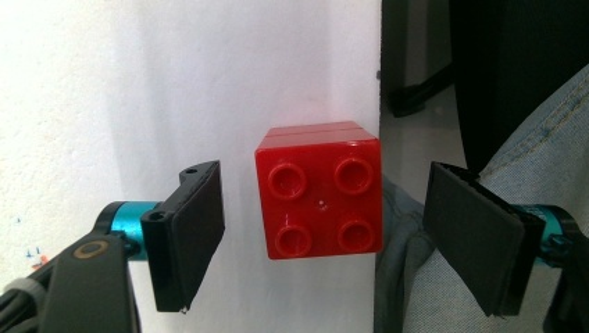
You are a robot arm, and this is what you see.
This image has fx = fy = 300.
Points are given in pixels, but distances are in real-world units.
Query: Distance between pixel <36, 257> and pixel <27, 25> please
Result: 0.10 m
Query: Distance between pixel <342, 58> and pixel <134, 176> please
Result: 0.10 m
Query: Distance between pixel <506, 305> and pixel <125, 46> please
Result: 0.15 m
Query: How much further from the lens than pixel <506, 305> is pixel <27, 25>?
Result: 0.05 m
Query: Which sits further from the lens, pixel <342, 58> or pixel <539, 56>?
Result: pixel <539, 56>
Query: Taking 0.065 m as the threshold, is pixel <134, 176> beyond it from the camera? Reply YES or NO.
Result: YES
